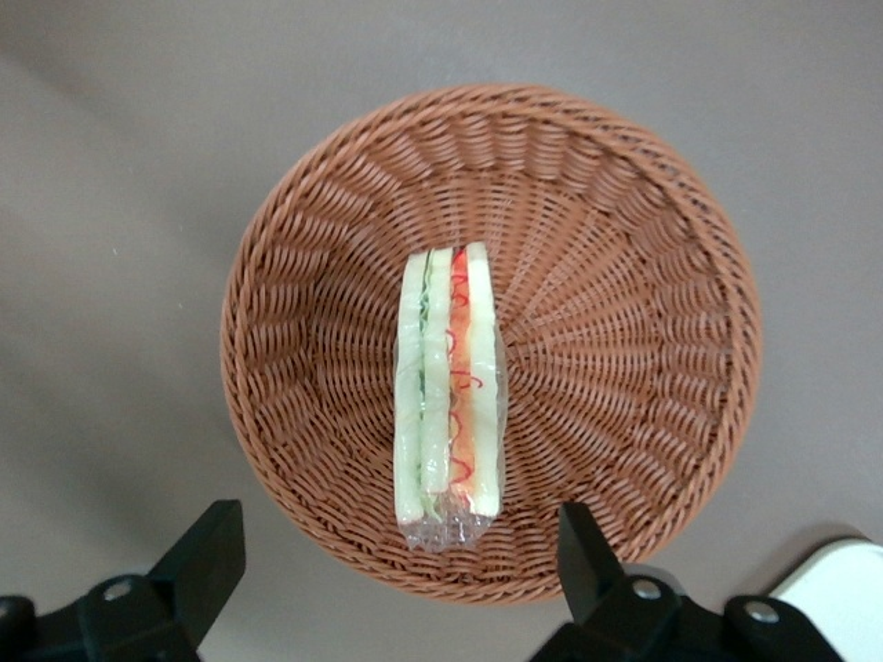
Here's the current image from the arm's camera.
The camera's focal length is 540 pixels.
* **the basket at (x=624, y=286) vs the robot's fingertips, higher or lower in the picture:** Higher.
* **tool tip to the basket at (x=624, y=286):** 21.7 cm.
